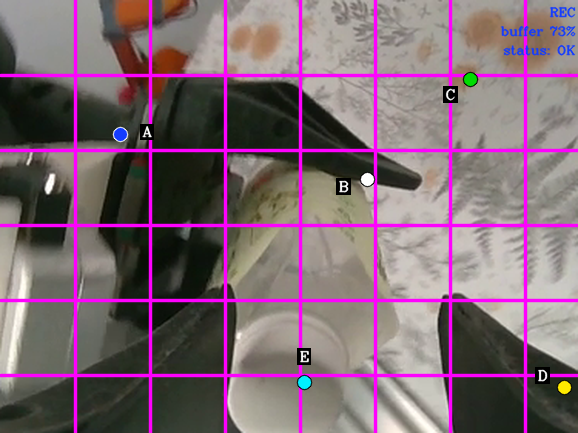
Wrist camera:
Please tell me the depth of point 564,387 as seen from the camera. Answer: 8.3 cm
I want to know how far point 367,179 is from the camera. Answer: 25.3 cm
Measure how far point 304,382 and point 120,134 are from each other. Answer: 13.5 cm
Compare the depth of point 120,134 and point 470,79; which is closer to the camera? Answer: point 120,134
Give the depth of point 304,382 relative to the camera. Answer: 14.7 cm
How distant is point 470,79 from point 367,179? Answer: 23.6 cm
